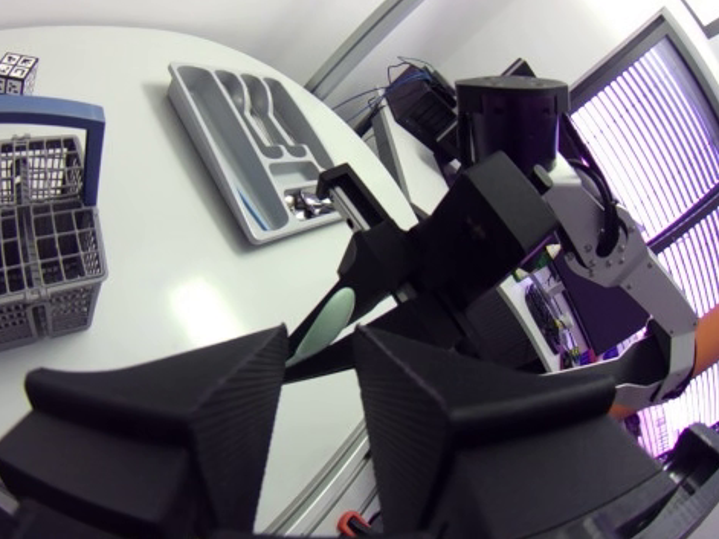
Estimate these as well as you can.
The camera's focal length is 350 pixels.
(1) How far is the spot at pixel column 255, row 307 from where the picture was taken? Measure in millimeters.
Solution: The camera is 426 mm from the spot at pixel column 255, row 307.
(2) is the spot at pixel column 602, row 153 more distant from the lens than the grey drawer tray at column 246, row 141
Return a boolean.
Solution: true
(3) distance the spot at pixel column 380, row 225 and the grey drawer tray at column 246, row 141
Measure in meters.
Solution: It comes to 0.426 m.
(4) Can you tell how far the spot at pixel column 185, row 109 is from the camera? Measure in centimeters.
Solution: The camera is 45.4 cm from the spot at pixel column 185, row 109.
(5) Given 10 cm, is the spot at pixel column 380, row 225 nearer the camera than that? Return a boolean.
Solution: false
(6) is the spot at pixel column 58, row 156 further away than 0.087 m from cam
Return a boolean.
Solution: true
